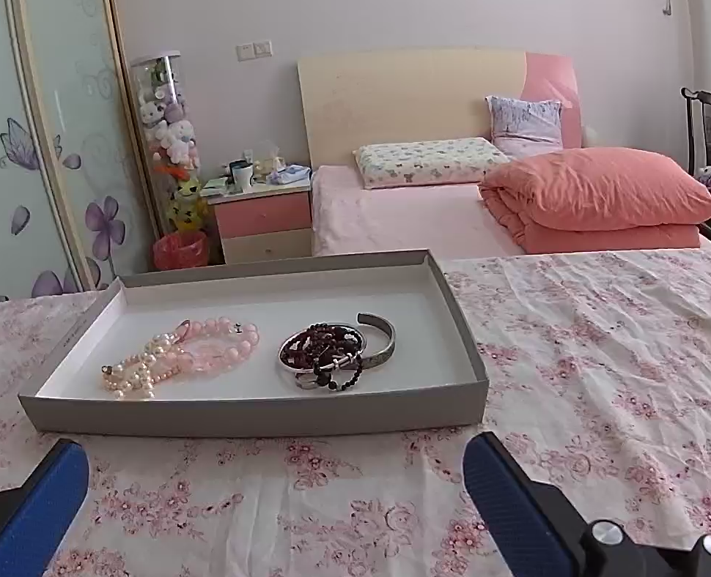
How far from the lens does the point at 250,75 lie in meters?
2.005

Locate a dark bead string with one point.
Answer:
(325, 348)

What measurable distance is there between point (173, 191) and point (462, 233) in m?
1.405

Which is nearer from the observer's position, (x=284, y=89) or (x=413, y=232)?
(x=413, y=232)

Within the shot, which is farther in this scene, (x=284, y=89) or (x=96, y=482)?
(x=284, y=89)

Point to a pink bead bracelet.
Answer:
[218,340]

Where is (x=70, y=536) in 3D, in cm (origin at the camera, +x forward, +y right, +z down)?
(18.9, -15.5, 14.1)

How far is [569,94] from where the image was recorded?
81.21 inches

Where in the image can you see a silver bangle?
(384, 340)

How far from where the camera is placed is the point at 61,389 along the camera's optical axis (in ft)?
0.997

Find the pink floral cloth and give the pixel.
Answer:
[608,392]

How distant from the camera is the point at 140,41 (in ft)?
6.063

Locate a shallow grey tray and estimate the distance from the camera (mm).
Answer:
[145,417], 254 mm

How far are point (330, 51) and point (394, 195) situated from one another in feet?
2.888

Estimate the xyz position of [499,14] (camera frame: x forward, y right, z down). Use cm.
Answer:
(194.8, 80.3, -140.2)

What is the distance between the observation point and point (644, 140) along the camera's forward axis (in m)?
2.279

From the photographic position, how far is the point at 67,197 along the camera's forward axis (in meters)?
1.393

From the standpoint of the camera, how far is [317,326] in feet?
1.170

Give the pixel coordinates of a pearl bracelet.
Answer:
(130, 375)

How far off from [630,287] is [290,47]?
2.025 meters

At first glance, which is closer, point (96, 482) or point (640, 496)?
point (640, 496)

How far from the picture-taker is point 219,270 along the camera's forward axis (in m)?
0.433

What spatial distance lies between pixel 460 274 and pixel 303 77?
1.847 meters
